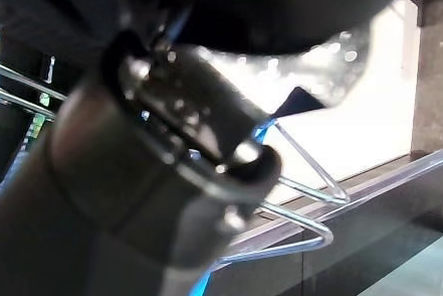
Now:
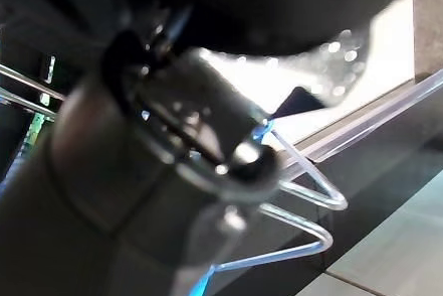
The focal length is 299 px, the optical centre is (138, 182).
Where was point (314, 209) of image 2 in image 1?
[300, 269]
